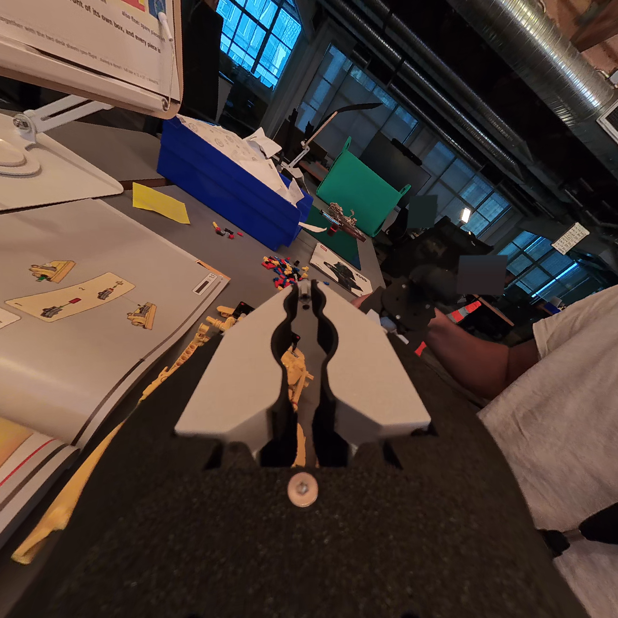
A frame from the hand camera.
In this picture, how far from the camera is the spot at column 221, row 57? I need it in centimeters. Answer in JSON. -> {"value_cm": 499.3}
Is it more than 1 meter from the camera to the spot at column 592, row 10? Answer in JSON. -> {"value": true}
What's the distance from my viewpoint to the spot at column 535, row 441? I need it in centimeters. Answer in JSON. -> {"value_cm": 30.3}
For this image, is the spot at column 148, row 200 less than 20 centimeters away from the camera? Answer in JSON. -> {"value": false}
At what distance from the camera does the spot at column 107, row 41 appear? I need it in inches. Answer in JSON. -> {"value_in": 9.6}
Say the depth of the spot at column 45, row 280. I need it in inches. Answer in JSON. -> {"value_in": 8.2}
